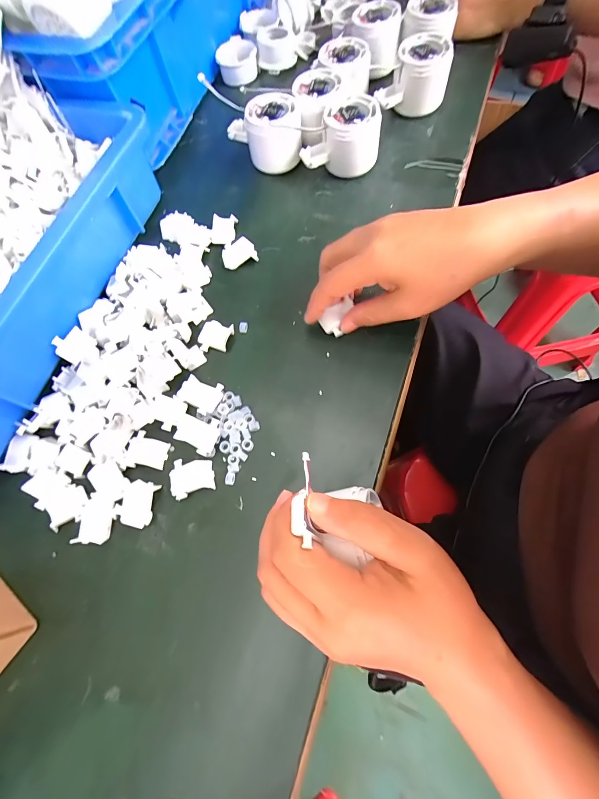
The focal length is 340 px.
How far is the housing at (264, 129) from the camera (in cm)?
36.7
